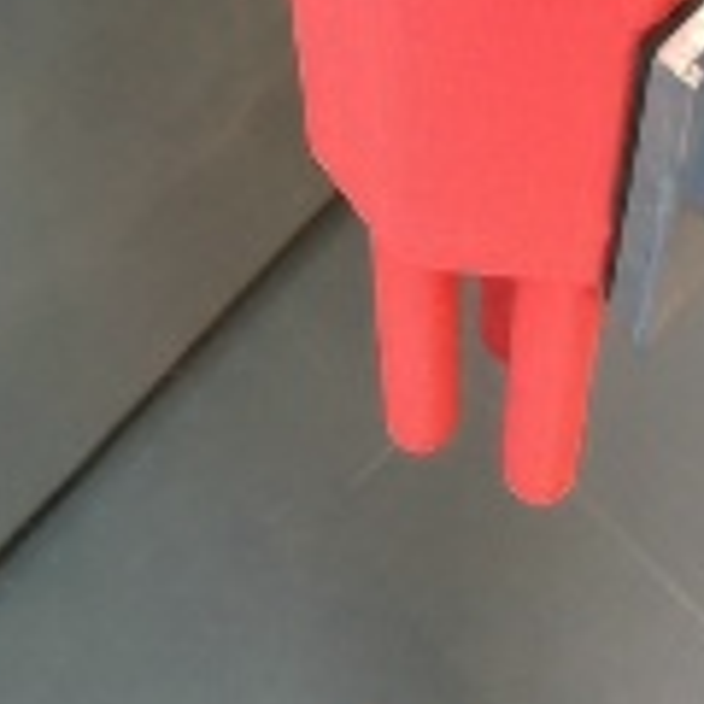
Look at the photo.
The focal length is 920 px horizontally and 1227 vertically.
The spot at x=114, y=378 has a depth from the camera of 11.9 inches.
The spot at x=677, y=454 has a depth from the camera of 11.2 inches.
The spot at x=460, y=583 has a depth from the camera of 10.9 inches.
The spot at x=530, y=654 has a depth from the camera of 10.4 inches.
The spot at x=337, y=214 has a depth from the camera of 13.4 inches.
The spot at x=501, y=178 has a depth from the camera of 5.5 inches.
